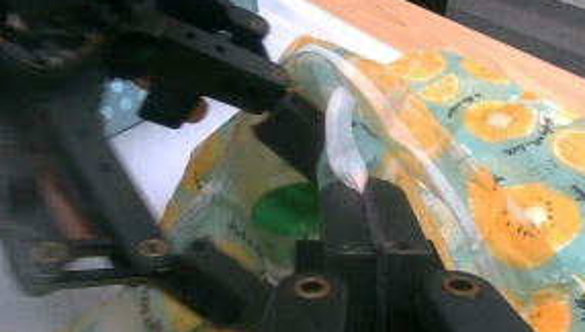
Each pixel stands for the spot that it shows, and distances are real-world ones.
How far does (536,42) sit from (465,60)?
136.8 centimetres

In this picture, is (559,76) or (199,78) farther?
(559,76)

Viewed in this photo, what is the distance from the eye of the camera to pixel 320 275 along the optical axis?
0.234 feet

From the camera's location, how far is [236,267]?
0.10 m

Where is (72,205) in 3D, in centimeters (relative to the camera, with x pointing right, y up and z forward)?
(-5.6, -1.0, 11.6)

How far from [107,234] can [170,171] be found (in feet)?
0.67

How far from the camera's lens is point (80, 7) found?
0.427ft

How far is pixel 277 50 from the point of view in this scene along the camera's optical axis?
40.7 cm

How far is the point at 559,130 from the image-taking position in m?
0.27

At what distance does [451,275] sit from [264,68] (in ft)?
0.33

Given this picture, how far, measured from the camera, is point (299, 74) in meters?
0.16

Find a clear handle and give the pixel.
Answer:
[342, 138]

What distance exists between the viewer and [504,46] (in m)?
0.40

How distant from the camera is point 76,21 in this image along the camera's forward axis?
0.424 ft

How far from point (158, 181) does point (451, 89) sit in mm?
217

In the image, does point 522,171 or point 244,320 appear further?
point 522,171

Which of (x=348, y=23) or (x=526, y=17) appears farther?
(x=526, y=17)

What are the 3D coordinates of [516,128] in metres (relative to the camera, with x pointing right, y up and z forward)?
(0.145, 0.024, 0.280)
